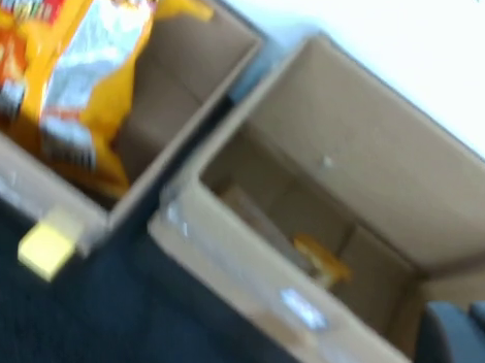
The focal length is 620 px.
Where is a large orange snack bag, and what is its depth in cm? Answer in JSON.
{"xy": [69, 28], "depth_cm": 49.9}
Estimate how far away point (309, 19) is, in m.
0.542
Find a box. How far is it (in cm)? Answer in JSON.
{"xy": [347, 167], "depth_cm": 62.7}
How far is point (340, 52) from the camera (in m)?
0.513
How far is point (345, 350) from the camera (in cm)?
47.4
